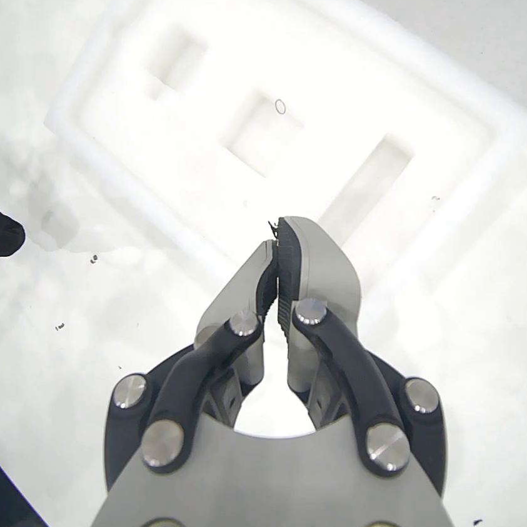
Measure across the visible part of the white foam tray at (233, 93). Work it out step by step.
Physical size ≈ 20.5 cm
Edge pixels: (193, 256), (366, 6)
Size in pixels = √((366 - 193)² + (256 - 6)²) = 304 px
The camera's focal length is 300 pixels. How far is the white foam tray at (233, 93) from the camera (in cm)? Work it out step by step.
Distance = focal length · physical size / size in pixels = 300 · 20.5 / 304 = 20.2 cm
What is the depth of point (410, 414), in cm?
6.6
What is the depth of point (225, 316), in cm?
9.2
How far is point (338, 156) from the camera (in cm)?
20.0
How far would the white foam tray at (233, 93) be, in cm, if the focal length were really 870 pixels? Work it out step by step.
Distance = focal length · physical size / size in pixels = 870 · 20.5 / 304 = 58.7 cm
